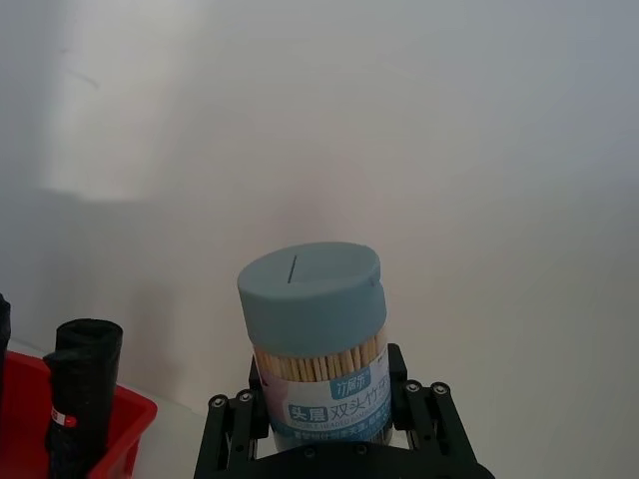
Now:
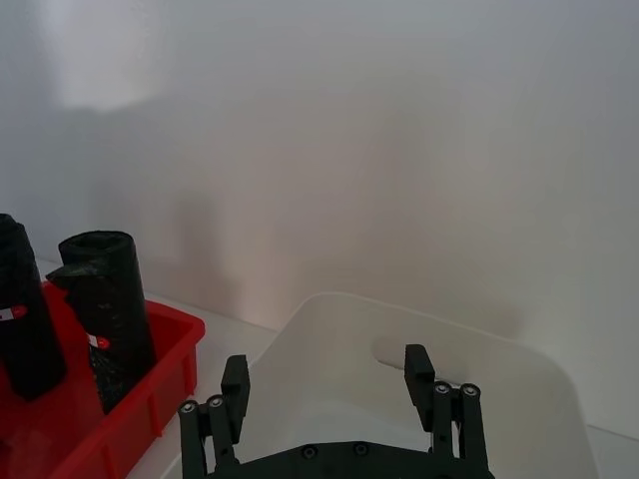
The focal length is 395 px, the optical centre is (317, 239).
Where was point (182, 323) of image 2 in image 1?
[138, 406]
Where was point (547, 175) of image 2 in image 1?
[442, 314]
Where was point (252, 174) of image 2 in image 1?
[217, 276]
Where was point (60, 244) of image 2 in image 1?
[58, 330]
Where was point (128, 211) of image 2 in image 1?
[86, 288]
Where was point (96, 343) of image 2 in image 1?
[63, 422]
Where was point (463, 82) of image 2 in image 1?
[392, 241]
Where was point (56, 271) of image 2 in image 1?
[52, 355]
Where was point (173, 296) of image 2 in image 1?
hidden
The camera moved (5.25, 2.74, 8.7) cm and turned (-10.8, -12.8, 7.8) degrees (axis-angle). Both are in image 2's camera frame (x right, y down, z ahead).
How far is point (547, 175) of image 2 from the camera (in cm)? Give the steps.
Match in image 1: (442, 314)
Lens distortion: small
With the camera's turn undone = (442, 314) rotated by (10.8, 12.8, -7.8) degrees = (551, 217)
Disparity in y = 217 - 175 = 42 px
Pixels from centre = 217 - 239 = -22 px
Depth = (focal length * move down - pixels from centre * move ahead) / disparity = (395 * 2.74 - (-22) * 8.7) / 42 = (1082.3 - (-191.4)) / 42 = 1273.7 / 42 = 30.3 cm
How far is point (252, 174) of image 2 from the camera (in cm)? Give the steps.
Match in image 1: (217, 276)
Lens distortion: small
With the camera's turn undone = (217, 276) rotated by (10.8, 12.8, -7.8) degrees = (308, 208)
Disparity in x = 308 - 252 = 56 px
Pixels from centre = 308 - 317 = -9 px
Depth = (focal length * move right - pixels from centre * move ahead) / disparity = (395 * 5.25 - (-9) * 8.7) / 56 = (2073.75 - (-78.3)) / 56 = 2152.05 / 56 = 38.4 cm
